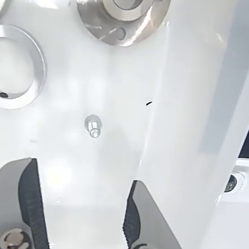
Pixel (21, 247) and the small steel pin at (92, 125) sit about 13.3 centimetres from each other.
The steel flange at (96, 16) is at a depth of 18.1 centimetres.
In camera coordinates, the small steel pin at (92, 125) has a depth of 20.6 centimetres.
